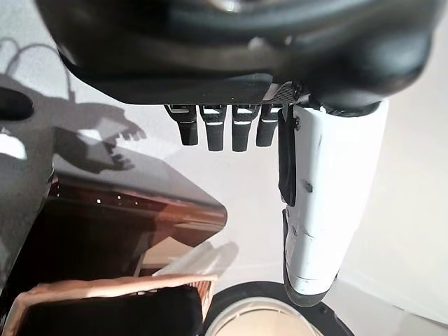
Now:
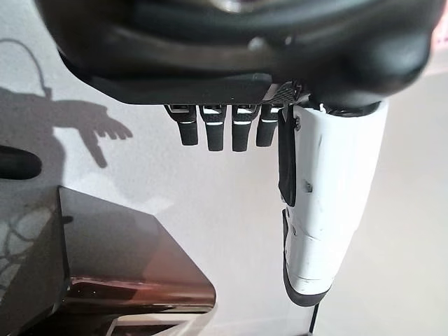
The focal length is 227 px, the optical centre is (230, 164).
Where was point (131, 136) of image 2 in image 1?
hidden
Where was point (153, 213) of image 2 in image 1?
[161, 157]
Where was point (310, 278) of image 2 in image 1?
on the gripper
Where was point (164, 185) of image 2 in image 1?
[167, 128]
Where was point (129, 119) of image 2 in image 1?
hidden
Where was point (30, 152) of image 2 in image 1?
[18, 91]
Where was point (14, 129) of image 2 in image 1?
out of view
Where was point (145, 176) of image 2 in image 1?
[145, 118]
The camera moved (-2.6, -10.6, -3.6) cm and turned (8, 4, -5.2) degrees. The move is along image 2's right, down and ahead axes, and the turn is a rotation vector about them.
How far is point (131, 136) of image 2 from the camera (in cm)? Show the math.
Same point in image 1: hidden, so can't triangulate
Depth by eye ~ 66.4 cm
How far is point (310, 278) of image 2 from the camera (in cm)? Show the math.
Same point in image 1: it moves with the camera, so can't triangulate
Depth by eye ~ 9.7 cm
